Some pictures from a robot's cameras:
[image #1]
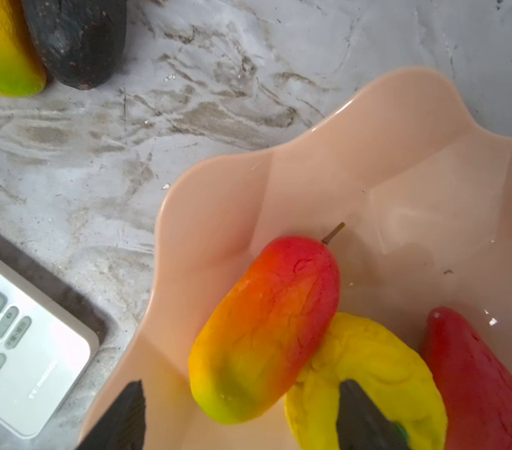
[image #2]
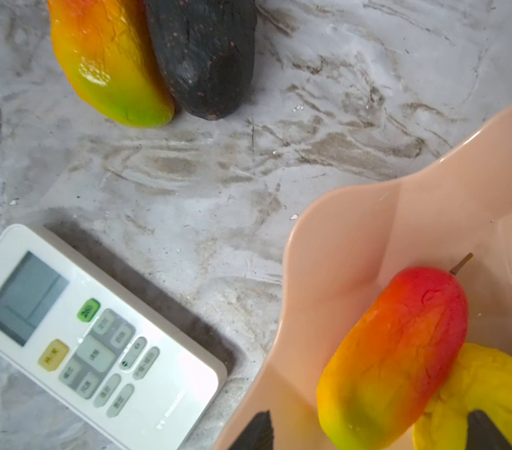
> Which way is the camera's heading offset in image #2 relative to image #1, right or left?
left
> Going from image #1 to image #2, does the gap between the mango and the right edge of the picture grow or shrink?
shrink
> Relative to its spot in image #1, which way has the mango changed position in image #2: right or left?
right
